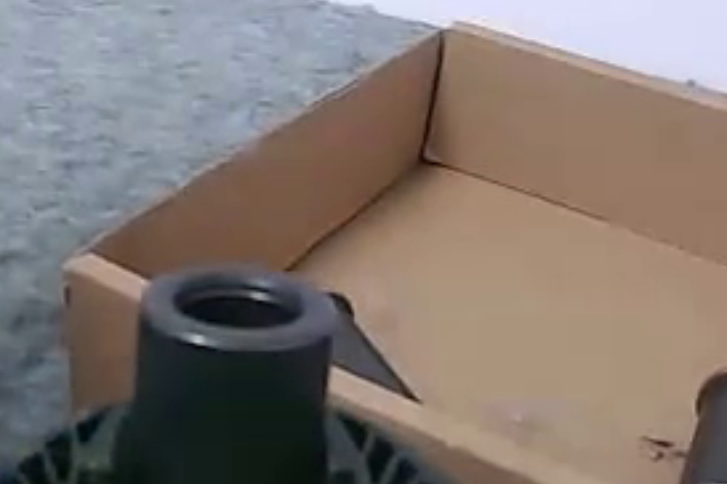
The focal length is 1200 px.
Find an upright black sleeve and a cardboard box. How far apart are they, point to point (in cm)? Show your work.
Upright black sleeve: pixel (225, 456), depth ≈ 10.4 cm
Cardboard box: pixel (217, 214), depth ≈ 24.6 cm
Gap across the image ≈ 2.0 cm
Depth gap = 24.6 − 10.4 = 14.2 cm
Distance = √(gap across the image² + depth gap²) = √(2.0² + 14.2²) = 14.3 cm
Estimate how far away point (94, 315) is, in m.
0.206
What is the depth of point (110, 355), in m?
0.210
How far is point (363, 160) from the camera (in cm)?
29.8
